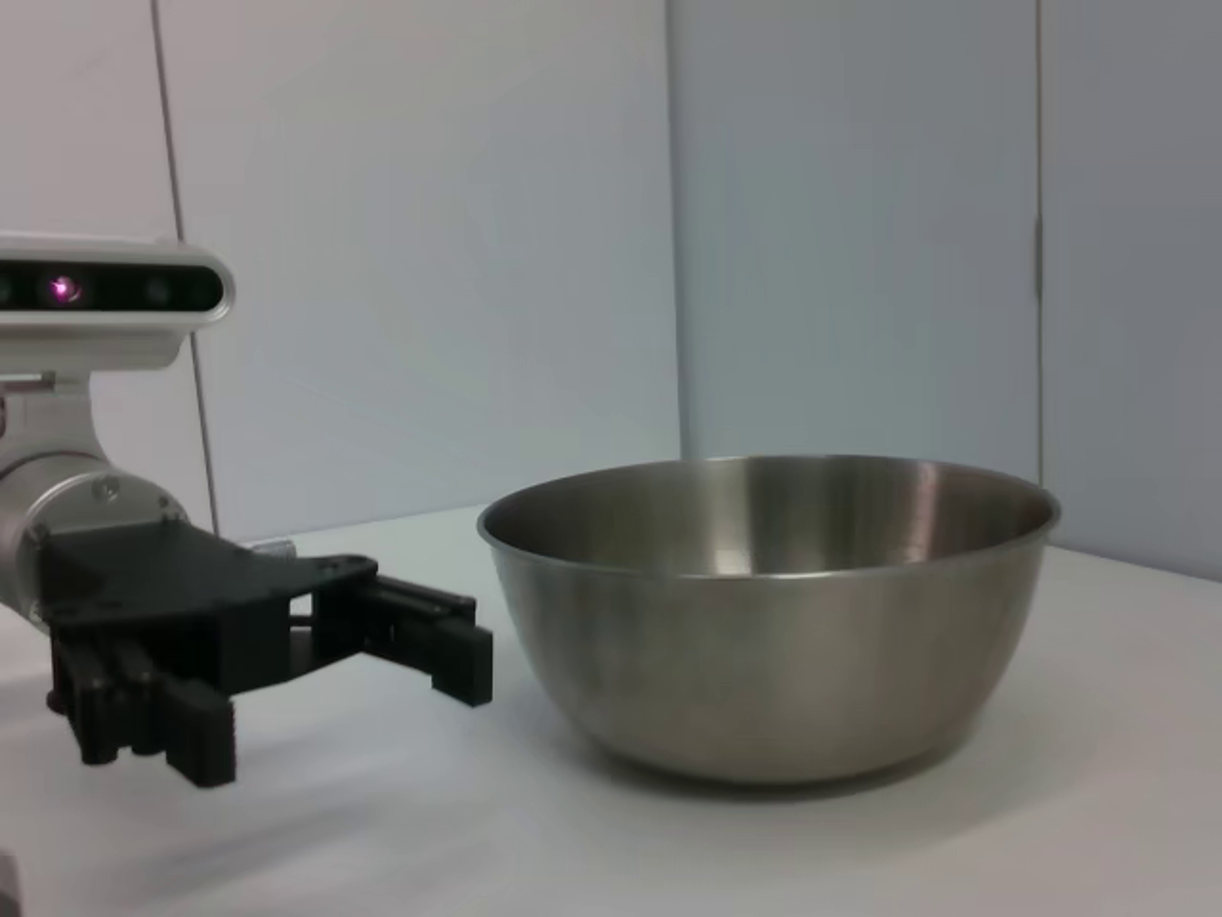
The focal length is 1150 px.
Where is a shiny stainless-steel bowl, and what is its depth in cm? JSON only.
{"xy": [732, 619], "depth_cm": 35.4}
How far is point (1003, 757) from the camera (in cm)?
42.0
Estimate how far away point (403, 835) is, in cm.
38.3
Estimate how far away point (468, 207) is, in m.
0.88
